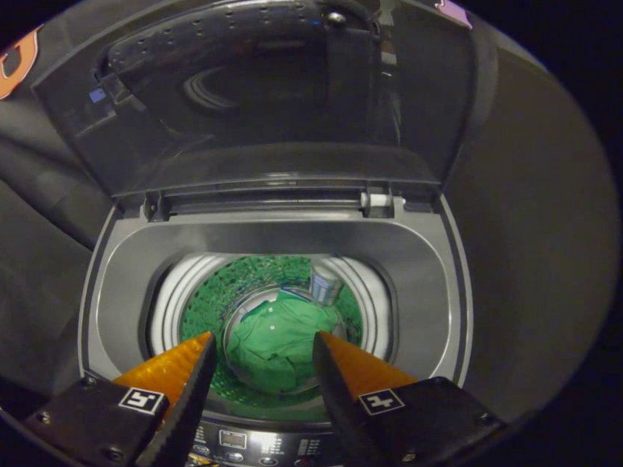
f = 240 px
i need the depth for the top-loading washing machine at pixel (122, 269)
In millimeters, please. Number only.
177

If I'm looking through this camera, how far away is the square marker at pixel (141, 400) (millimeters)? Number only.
47

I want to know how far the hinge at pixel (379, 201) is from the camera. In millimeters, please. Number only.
194

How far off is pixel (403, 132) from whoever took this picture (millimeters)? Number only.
172

